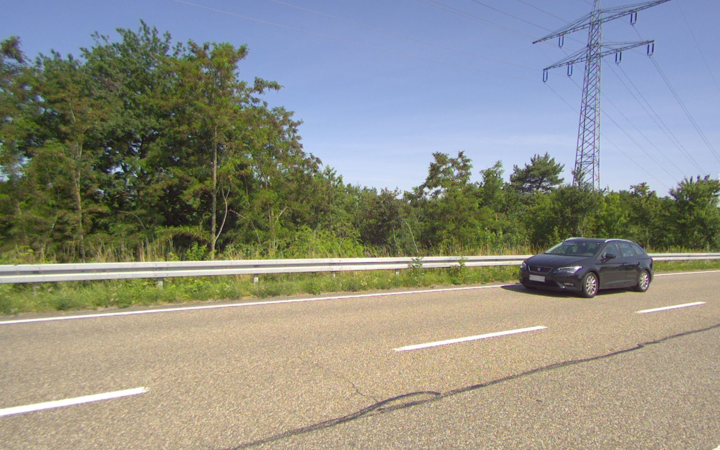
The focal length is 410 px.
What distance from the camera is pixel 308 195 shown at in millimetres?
25260

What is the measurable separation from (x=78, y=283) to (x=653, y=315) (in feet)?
35.2

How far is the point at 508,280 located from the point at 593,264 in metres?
2.31

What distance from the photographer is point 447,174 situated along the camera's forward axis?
22.7 metres

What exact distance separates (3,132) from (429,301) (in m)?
14.2

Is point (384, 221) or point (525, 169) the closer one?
point (384, 221)

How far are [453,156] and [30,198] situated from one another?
19.6 meters

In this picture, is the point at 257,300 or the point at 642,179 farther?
the point at 642,179

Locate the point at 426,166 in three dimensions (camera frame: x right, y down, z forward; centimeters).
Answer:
(391, -330, 2409)

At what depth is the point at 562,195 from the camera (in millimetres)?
26978

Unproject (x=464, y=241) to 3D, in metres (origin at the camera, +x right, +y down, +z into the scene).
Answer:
(5.51, 0.83, 21.67)

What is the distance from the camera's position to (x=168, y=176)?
16252 mm

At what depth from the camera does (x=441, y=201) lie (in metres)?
21.1

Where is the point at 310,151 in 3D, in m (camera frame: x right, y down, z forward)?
(-2.62, -3.72, 21.64)

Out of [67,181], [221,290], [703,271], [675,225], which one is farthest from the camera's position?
[675,225]

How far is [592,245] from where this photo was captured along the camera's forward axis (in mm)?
12331

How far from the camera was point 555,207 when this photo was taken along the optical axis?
96.9 feet

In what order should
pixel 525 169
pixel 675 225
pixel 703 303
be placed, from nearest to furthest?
pixel 703 303
pixel 675 225
pixel 525 169

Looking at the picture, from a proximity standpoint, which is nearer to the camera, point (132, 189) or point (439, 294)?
point (439, 294)

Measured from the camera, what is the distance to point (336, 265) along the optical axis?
10.2 metres

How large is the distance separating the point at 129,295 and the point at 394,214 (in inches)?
580

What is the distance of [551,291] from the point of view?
406 inches

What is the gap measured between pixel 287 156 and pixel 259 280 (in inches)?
514
